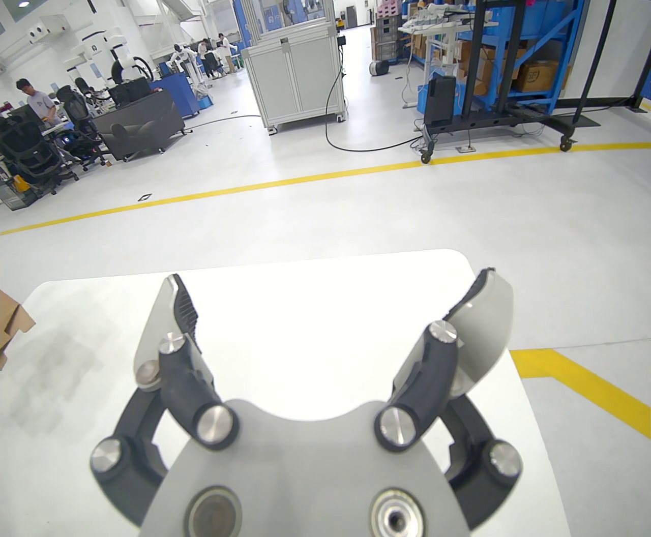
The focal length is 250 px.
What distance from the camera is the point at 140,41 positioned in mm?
4775

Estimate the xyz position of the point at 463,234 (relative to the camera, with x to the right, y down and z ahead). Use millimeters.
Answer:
(770, -124, 1237)

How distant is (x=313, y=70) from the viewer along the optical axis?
229.1cm

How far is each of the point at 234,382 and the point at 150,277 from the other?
0.337m

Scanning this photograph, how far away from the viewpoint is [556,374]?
72.6 cm

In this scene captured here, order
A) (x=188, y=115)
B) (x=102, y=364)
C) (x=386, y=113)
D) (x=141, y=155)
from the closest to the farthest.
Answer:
(x=102, y=364) → (x=386, y=113) → (x=141, y=155) → (x=188, y=115)

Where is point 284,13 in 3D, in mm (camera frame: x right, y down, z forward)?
(-288, -2307, 2155)

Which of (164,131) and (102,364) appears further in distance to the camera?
(164,131)

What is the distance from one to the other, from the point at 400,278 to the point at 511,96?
8.788 feet

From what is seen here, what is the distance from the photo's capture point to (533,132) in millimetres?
1813

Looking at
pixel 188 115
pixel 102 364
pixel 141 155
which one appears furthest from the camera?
pixel 188 115

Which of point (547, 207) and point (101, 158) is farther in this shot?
point (101, 158)

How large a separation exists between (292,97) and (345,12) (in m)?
4.680

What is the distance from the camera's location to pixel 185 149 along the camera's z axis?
3.155 meters

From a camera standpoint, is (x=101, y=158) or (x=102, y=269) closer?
(x=102, y=269)

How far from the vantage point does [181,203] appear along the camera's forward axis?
83.45 inches

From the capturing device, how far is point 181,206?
6.822 feet

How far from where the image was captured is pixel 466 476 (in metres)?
0.061

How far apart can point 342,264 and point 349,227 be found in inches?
41.34

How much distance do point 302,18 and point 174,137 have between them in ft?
8.083

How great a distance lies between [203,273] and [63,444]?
336mm

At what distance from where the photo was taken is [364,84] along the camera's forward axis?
12.672ft

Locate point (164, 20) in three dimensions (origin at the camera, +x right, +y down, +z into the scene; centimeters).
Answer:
(-330.3, -523.1, 488.6)
